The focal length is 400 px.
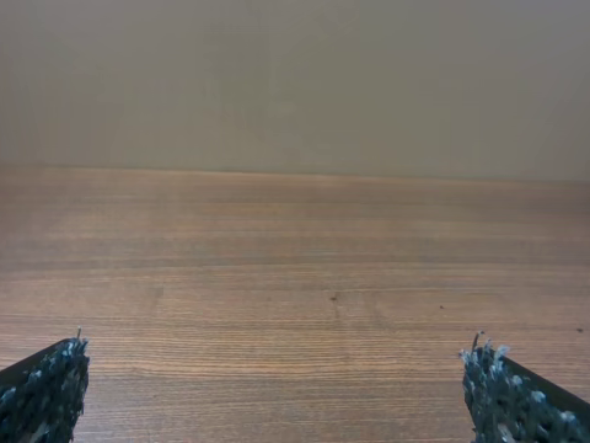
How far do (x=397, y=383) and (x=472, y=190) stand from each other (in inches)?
16.34

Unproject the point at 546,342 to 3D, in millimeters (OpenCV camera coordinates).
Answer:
(220, 106, 352)

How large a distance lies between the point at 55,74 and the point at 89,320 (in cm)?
39.1

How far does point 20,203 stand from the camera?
0.495m

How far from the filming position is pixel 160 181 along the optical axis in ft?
1.899

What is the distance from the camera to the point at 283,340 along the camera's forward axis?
33.1 cm

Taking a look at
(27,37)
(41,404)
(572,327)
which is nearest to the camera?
(41,404)

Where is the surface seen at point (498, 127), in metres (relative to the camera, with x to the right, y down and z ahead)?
(0.313, -0.145, 0.622)

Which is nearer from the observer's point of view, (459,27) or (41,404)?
(41,404)

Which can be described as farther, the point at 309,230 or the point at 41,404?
the point at 309,230

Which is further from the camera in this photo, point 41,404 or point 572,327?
point 572,327

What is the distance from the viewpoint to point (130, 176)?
58.5 centimetres

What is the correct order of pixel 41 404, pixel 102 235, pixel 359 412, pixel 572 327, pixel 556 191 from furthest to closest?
pixel 556 191
pixel 102 235
pixel 572 327
pixel 359 412
pixel 41 404

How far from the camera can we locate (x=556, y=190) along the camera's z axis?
25.48 inches

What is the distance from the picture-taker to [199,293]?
0.374 m

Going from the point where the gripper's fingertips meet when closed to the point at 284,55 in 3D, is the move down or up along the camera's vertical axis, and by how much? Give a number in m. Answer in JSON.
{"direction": "up", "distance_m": 0.263}

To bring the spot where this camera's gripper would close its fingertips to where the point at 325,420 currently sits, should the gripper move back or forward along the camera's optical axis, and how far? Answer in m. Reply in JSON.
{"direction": "forward", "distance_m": 0.176}

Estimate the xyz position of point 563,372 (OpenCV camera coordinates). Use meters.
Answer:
(0.216, 0.121, 0.324)

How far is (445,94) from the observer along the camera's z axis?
0.592 meters

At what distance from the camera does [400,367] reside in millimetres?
317

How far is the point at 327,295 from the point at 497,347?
151 mm

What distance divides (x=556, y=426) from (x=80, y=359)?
9.7 cm

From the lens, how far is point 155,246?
0.435 metres

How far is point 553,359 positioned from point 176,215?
0.415m

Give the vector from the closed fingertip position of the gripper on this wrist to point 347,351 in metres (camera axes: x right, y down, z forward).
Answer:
(0.046, 0.072, 0.231)

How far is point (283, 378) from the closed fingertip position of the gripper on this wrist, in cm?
22.0

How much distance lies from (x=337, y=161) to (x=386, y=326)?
33.8 centimetres
